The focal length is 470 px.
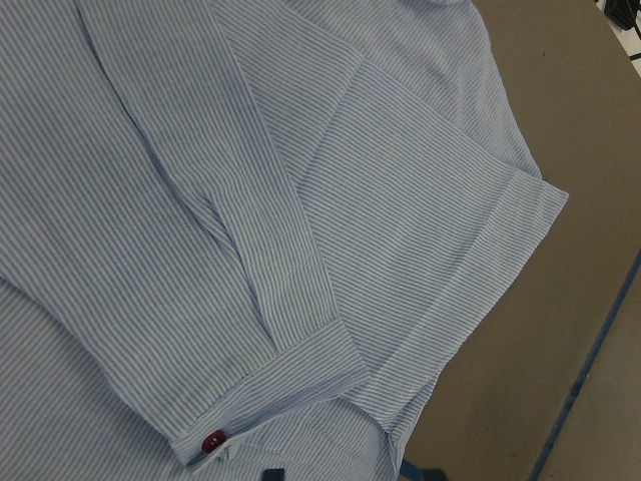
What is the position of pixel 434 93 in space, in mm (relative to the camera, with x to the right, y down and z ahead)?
(77, -102, 317)

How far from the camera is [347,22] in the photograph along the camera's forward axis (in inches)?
11.11

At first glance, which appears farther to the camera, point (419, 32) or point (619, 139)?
point (619, 139)

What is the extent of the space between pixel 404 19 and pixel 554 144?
0.550 feet

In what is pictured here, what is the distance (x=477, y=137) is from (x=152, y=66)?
0.225 m

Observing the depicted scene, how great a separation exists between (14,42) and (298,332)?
197mm

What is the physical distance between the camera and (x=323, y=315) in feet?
0.916

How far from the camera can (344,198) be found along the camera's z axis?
28.5cm

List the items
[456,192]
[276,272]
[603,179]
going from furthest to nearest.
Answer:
[603,179]
[456,192]
[276,272]

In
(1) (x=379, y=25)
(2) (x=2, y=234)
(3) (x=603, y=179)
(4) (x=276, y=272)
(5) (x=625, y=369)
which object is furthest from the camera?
(5) (x=625, y=369)

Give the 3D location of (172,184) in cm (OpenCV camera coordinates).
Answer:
(-7.6, -3.0, 23.8)

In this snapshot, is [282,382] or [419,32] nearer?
[282,382]

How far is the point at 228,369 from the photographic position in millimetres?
251

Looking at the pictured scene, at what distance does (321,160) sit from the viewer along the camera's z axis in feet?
0.913

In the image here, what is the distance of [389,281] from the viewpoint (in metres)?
0.304

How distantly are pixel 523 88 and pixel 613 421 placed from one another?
0.319 metres

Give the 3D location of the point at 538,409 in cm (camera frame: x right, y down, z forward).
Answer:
(18.0, 13.8, 38.6)

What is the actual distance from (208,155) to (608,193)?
0.356 meters

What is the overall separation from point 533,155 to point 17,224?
347mm

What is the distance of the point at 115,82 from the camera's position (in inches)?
8.76

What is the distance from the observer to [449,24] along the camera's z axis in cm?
31.6

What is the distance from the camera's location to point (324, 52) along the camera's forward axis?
275 millimetres

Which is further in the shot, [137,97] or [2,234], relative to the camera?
[137,97]
